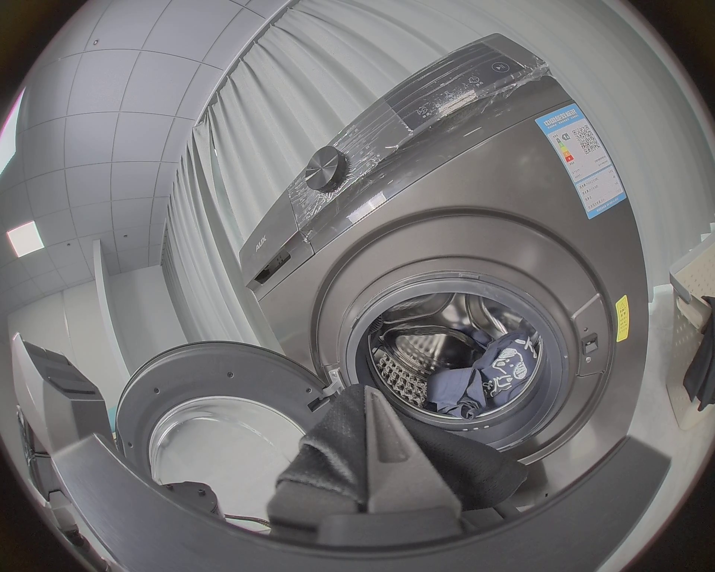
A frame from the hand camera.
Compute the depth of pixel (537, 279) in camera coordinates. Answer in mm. 161
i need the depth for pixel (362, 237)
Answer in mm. 237
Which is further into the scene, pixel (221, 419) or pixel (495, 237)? pixel (221, 419)
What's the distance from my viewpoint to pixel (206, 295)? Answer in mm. 1519
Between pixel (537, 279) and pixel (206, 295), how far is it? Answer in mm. 2111
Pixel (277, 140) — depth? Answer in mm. 918
